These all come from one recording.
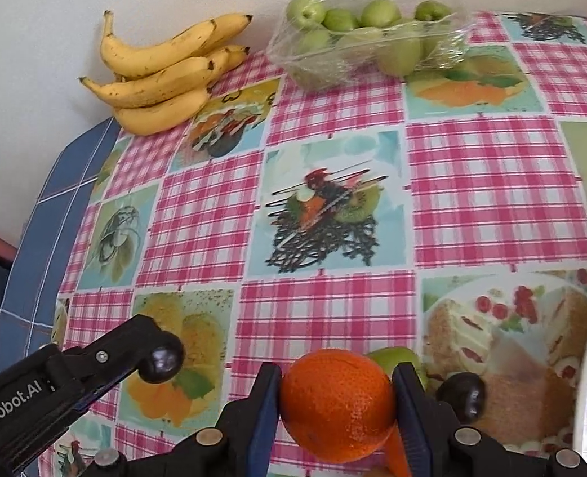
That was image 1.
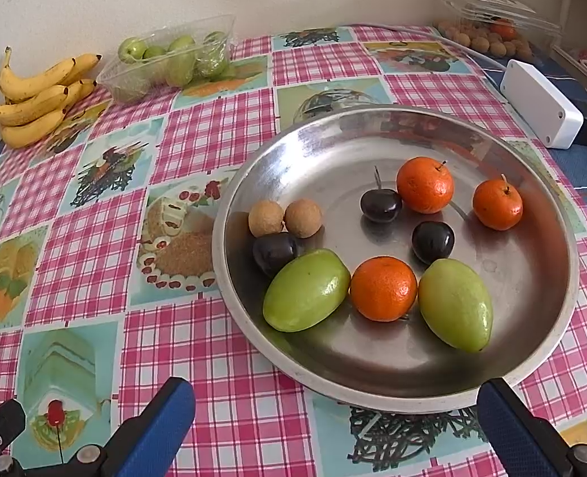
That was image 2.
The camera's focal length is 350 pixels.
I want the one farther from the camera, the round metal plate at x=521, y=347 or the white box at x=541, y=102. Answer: white box
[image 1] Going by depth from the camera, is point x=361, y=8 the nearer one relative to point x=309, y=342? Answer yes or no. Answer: no
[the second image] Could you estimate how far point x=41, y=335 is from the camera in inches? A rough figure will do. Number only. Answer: 9
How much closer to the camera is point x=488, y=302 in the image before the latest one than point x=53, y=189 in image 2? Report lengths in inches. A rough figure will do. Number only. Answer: 7
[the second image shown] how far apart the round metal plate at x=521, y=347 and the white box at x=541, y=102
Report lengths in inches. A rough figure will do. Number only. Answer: 10
